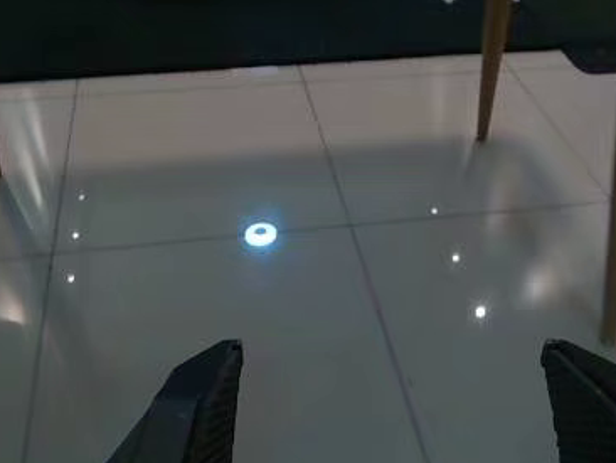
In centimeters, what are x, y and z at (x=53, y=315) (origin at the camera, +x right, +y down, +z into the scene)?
(-40.2, 13.4, 108.0)

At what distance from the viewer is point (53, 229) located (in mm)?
1229

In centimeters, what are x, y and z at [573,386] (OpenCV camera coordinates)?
(3.7, 2.2, 9.5)

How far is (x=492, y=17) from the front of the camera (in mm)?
1252

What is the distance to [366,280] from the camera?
45.52 inches

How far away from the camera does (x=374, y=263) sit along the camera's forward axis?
1.19m

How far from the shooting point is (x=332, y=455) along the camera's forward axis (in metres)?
0.90

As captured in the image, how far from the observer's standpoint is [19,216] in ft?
4.11

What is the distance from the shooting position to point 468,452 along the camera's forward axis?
91.3 centimetres

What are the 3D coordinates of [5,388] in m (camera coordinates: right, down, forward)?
(-0.434, 0.226, 0.977)

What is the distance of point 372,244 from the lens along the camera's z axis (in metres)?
1.22

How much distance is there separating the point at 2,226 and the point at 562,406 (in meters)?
1.27

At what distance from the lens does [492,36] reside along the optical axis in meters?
1.28
